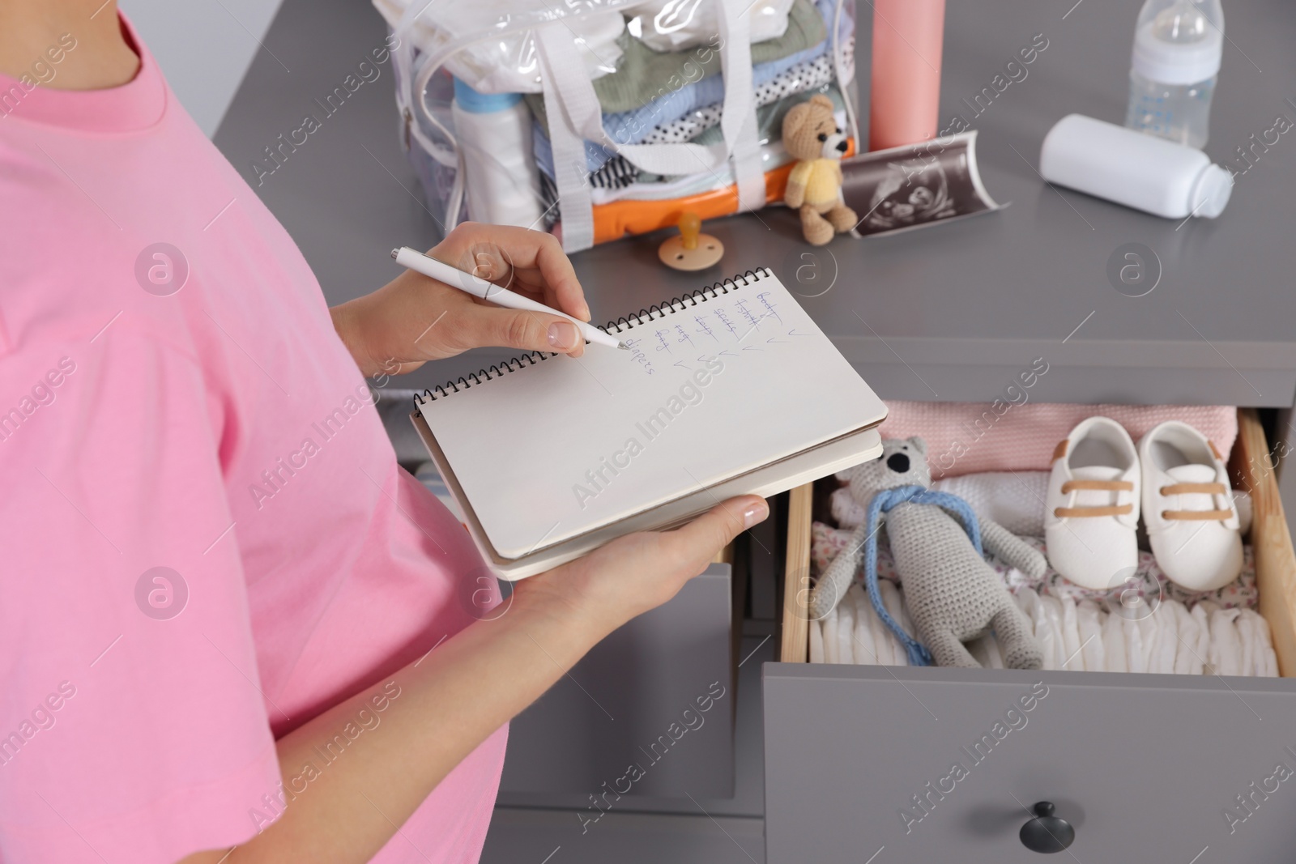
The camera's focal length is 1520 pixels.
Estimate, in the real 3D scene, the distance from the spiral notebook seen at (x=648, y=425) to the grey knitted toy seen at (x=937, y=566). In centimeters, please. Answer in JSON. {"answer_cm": 26.5}
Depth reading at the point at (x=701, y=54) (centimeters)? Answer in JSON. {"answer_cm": 95.5}
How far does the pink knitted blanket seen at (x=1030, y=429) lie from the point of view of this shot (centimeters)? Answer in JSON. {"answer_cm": 103.0}
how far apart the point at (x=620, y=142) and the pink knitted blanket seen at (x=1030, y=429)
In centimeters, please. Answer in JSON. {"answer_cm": 34.0}
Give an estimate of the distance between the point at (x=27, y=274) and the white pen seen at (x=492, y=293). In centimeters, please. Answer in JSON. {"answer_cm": 28.2}
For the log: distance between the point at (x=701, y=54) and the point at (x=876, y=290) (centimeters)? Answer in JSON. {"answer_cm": 18.5}
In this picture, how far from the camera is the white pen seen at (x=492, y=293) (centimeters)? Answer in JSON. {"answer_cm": 77.5}
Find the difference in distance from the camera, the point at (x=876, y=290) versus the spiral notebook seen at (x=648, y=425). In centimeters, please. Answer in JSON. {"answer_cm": 19.6}
